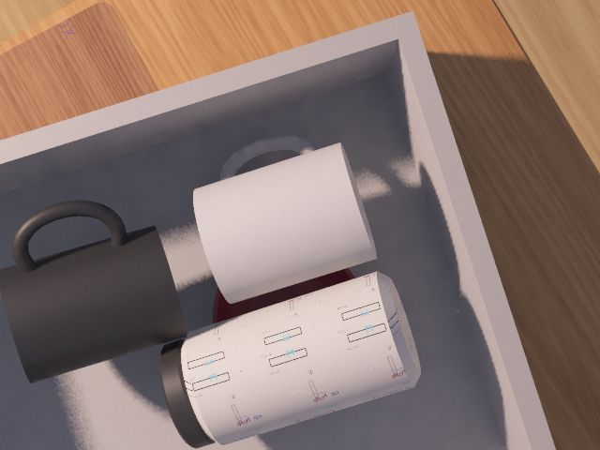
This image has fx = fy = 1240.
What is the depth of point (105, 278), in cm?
75.4
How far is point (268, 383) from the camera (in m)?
0.754
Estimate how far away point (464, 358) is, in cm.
86.0
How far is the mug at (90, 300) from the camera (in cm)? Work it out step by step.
Actual size ~ 10.2 cm
Edges: (61, 202), (108, 359)
Size in the image = sqrt((108 - 61)**2 + (359 - 202)**2) = 164 px
Depth = focal length * actual size / size in the image = 1240 * 10.2 / 164 = 77.1 cm
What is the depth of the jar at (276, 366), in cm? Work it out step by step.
Actual size ~ 15.9 cm
Edges: (166, 402), (408, 325)
Size in the image = sqrt((408 - 166)**2 + (402 - 325)**2) = 254 px
Depth = focal length * actual size / size in the image = 1240 * 15.9 / 254 = 77.6 cm
